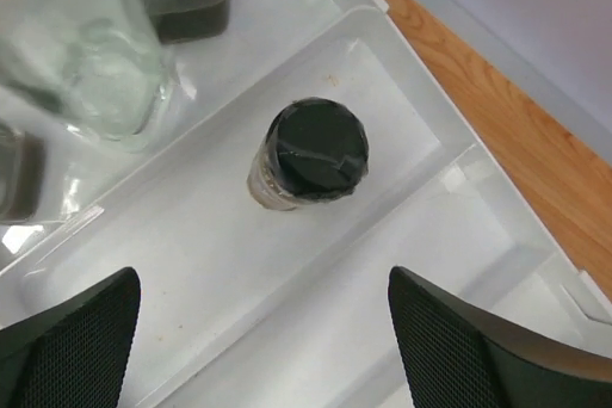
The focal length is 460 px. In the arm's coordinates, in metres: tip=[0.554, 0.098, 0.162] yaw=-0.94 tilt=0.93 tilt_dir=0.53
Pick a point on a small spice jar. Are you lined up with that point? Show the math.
Small spice jar: at (311, 159)
Spot straight below the gripper: (237, 263)
Error right in the image ≈ 0.021 m
Error up in the image ≈ 0.044 m
Image right, in the arm's axes = (cos(yaw), sin(yaw)) = (cos(-0.94), sin(-0.94)) = (0.590, -0.808)
Image up, in the arm's axes = (-sin(yaw), cos(yaw)) = (0.808, 0.590)
Move = error right × image right + error up × image up = 0.021 × (0.590, -0.808) + 0.044 × (0.808, 0.590) = (0.048, 0.009) m
Target = tip + move = (0.554, 0.098) + (0.048, 0.009) = (0.602, 0.107) m
Distance to move = √(0.048² + 0.009²) = 0.049 m
Lined up (within 0.02 m)? 0.049 ≥ 0.02, so no
